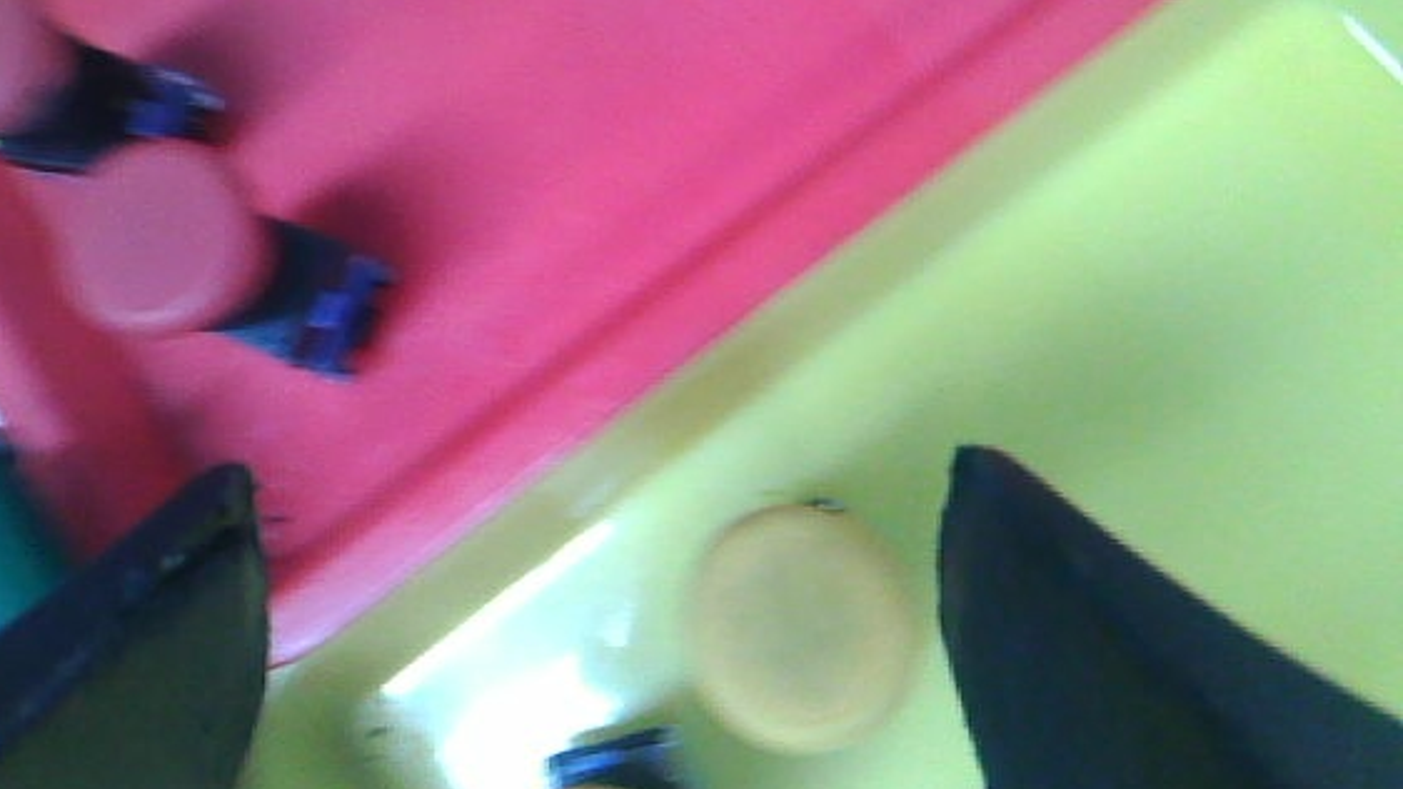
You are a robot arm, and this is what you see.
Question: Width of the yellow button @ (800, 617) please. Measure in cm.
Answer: 3.6 cm

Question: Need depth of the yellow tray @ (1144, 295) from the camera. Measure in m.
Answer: 0.272 m

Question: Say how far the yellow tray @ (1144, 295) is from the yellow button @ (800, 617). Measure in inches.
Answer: 4.9 in

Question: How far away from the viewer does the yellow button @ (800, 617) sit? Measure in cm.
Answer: 19.8 cm

